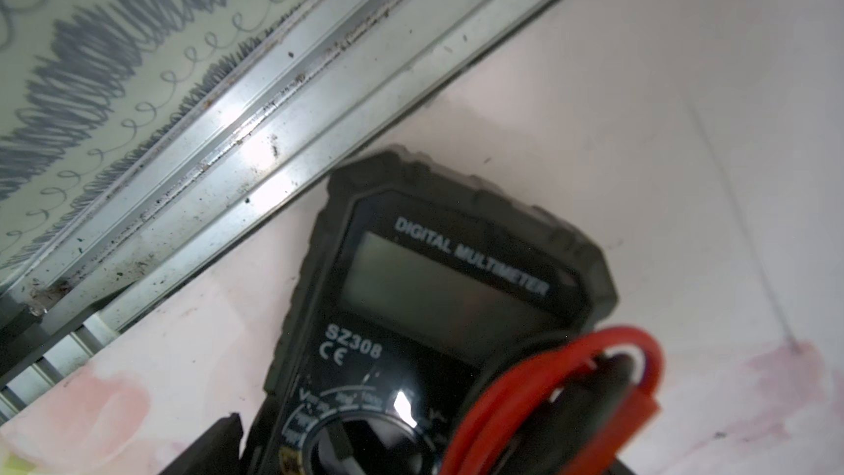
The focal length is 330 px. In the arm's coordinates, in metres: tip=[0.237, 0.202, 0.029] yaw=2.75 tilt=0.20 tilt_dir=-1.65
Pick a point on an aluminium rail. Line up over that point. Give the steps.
Aluminium rail: at (235, 129)
Where the gripper would land: (394, 434)
Error right in the image: about -0.066 m
Error up in the image: about 0.081 m
Image right, in the arm's axes = (cos(yaw), sin(yaw)) = (cos(2.75), sin(2.75)) = (-0.924, 0.382)
Image up, in the arm's axes = (-sin(yaw), cos(yaw)) = (-0.382, -0.924)
Move = error right * image right + error up * image up = -0.066 * (-0.924, 0.382) + 0.081 * (-0.382, -0.924) = (0.030, -0.100) m
Goal = tip + move = (0.237, 0.202) + (0.030, -0.100) = (0.267, 0.102) m
Distance to move = sqrt(0.030^2 + (-0.100)^2) = 0.104 m
Already lined up (within 0.02 m)? 0.104 >= 0.02, so no
